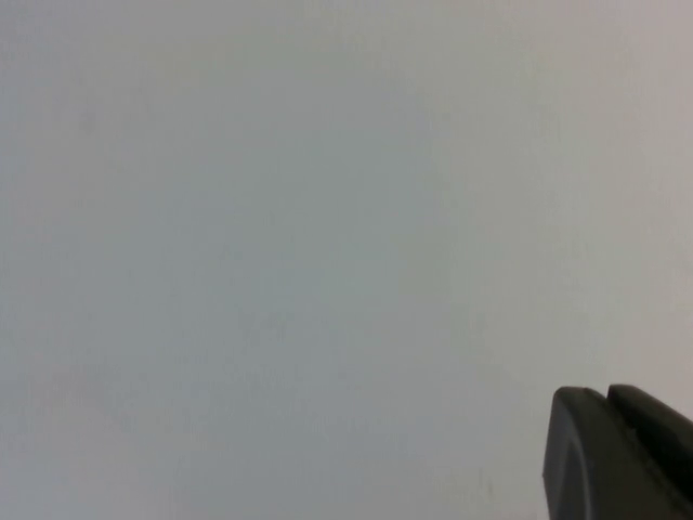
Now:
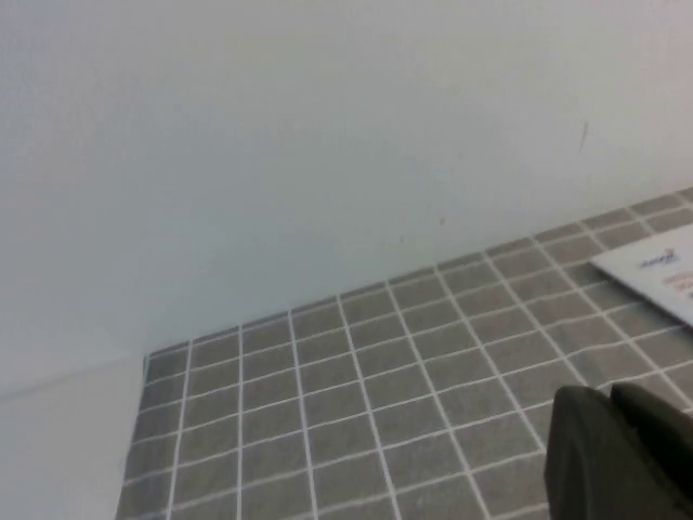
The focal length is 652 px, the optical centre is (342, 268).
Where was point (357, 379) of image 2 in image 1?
out of view
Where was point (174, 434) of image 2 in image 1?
out of view
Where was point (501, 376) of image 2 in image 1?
out of view
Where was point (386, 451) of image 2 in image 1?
out of view
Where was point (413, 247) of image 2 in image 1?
out of view
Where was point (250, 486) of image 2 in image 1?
out of view
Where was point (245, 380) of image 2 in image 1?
out of view
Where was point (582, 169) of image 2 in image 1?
hidden
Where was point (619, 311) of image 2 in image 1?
out of view
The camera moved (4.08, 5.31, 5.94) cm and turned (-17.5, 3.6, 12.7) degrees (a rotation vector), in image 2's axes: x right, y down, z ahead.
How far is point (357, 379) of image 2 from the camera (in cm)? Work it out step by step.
Same point in image 1: out of view, so can't triangulate
Depth ≈ 54.0 cm
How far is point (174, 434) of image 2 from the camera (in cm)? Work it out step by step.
Same point in image 1: out of view, so can't triangulate
Depth ≈ 54.2 cm
